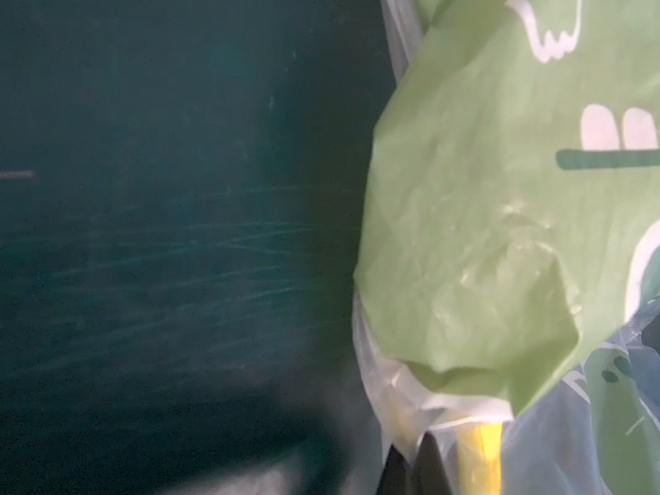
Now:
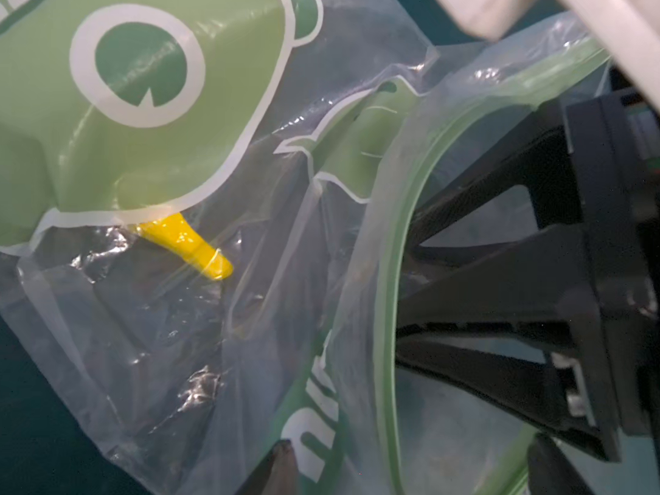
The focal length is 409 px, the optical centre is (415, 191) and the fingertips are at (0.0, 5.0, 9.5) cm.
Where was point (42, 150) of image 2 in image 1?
[564, 344]
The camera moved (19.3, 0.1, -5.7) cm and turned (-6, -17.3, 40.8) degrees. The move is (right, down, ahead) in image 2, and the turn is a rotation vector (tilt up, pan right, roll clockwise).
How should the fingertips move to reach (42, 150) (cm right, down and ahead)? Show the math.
Same point in image 1: (564, 344)
Lens distortion: small
Corrected for the turn = (564, 344) rotated by (6, 17.3, -40.8) degrees = (778, 121)
Shift in x = 778 - 42 = 736 px
Pixels from centre = 778 - 415 = 363 px
Depth = (focal length × move right - pixels from centre × move ahead) / shift = (409 × 19.3 - 363 × (-5.7)) / 736 = (7893.7 - (-2069.1)) / 736 = 9962.8 / 736 = 13.5 cm
Right of the camera = (x - centre x) × depth / focal length = (42 - 415) × 13.5 / 409 = -12.3 cm
Down from the camera = (y - centre y) × depth / focal length = (150 - 191) × 13.5 / 409 = -1.4 cm
From the fingertips = (right, down, depth) - fingertips = (-12.3, -1.4, 13.5) - (0.0, 5.0, 9.5) = (-12.3, -6.4, 4.0) cm
Between the fingers? no
